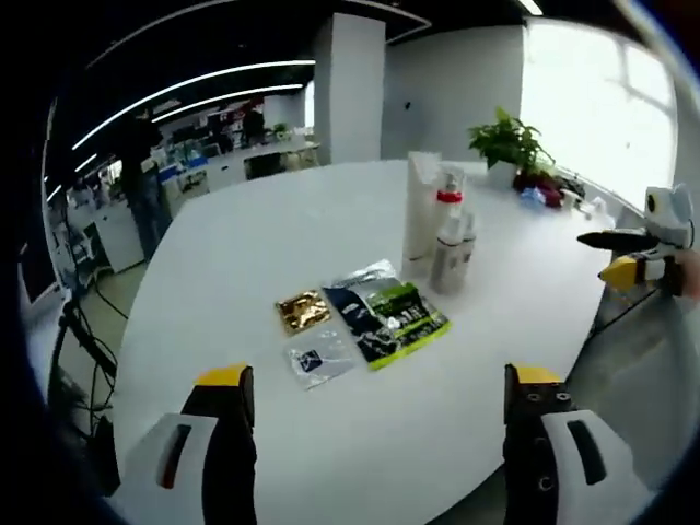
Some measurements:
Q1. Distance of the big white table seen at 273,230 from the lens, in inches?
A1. 18.9 inches

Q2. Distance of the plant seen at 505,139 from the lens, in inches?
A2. 30.6 inches

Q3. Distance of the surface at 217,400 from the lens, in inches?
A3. 2.5 inches

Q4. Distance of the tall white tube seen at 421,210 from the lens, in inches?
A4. 11.6 inches

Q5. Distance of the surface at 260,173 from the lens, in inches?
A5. 105.1 inches

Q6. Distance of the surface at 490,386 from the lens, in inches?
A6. 8.0 inches

